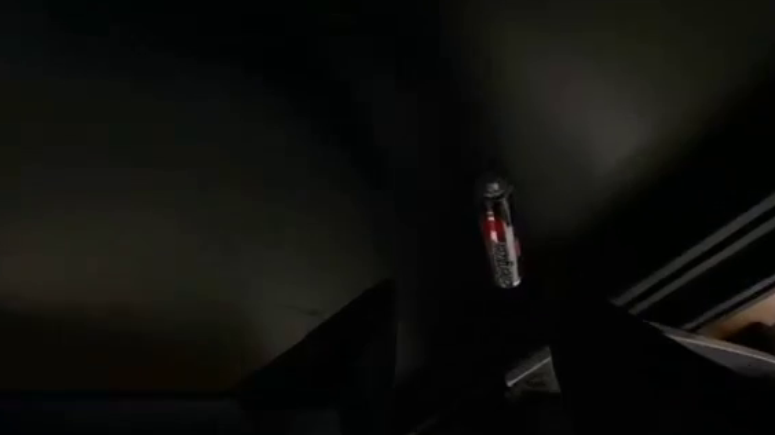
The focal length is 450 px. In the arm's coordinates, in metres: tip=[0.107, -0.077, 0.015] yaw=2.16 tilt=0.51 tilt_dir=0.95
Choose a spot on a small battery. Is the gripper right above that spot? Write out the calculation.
Small battery: at (497, 226)
Going straight down, the gripper lands at: (440, 214)
Error right in the picture ~ 0.015 m
Error up in the picture ~ -0.001 m
Picture right, in the arm's axes = (cos(yaw), sin(yaw)) = (cos(2.16), sin(2.16)) = (-0.556, 0.831)
Picture up, in the arm's axes = (-sin(yaw), cos(yaw)) = (-0.831, -0.556)
Move = error right * picture right + error up * picture up = 0.015 * (-0.556, 0.831) + (-0.001) * (-0.831, -0.556) = (-0.008, 0.013) m
New position = tip + move = (0.107, -0.077) + (-0.008, 0.013) = (0.099, -0.064) m
Distance to move = sqrt((-0.008)**2 + 0.013**2) = 0.015 m
Lined up (within 0.02 m)? 0.015 < 0.02, so yes
